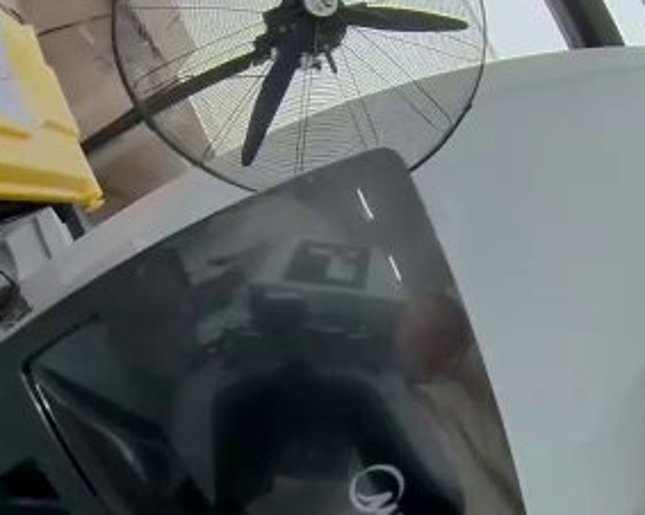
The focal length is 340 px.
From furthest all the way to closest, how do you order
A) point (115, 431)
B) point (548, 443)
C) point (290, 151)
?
point (548, 443) → point (290, 151) → point (115, 431)

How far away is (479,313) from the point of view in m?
1.052

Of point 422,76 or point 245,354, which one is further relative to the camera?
point 422,76

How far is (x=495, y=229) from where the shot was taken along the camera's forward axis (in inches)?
42.28

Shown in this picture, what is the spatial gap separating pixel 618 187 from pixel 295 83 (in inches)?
48.77

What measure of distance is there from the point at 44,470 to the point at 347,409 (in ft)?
0.282

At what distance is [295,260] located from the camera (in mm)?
85

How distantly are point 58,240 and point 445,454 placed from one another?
1.536 m

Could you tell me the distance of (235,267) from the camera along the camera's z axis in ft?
0.273

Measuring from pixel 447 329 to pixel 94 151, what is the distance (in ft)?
3.073

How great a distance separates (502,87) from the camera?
109.7 centimetres

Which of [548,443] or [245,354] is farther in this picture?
[548,443]

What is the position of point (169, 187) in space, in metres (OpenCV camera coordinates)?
(-0.425, -0.209, 0.972)

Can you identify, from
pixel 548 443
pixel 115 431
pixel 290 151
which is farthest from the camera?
pixel 548 443

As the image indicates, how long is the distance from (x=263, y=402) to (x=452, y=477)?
56 mm

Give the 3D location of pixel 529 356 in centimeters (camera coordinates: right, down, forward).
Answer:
(73.5, 31.3, 105.9)

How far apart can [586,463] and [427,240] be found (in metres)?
1.702

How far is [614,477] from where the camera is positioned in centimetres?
107.0

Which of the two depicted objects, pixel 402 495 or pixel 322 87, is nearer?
pixel 402 495

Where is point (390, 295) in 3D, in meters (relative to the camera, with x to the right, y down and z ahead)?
(0.017, 0.009, 0.086)

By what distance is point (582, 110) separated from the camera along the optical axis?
1.137 metres

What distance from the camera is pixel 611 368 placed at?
1.087m

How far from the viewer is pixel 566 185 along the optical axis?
110.8 cm
